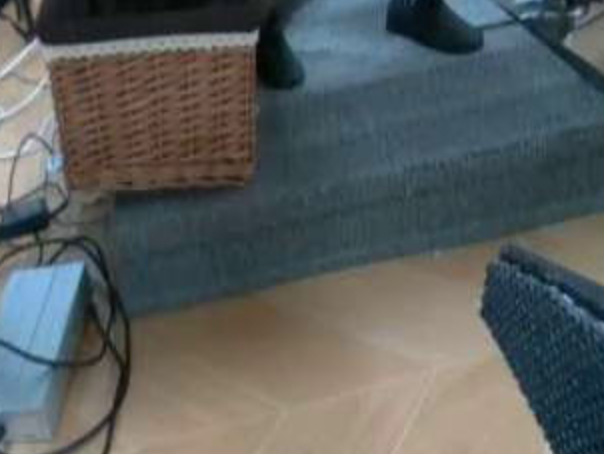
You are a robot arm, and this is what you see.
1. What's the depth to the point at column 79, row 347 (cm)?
That's 90.4 cm.
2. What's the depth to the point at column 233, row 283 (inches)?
That's 38.7 in.
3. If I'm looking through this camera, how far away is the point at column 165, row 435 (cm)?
79.8 cm or so.
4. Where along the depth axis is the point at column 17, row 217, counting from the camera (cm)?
Maybe 113.5 cm.
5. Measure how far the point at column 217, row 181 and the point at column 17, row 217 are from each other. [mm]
Around 430 mm.
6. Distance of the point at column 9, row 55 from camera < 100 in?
yes
